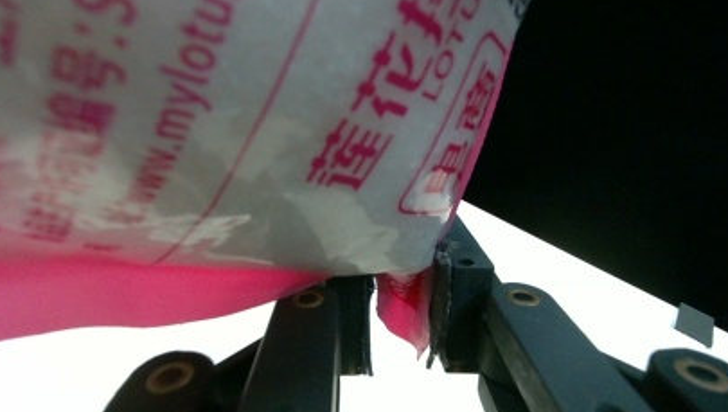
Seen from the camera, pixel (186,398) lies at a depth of 5.2 centimeters.
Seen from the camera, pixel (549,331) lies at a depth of 6.3 centimeters.
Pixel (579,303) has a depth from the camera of 26.0 centimeters.
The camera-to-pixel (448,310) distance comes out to 7.7 centimeters.
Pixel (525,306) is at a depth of 7.0 centimeters.
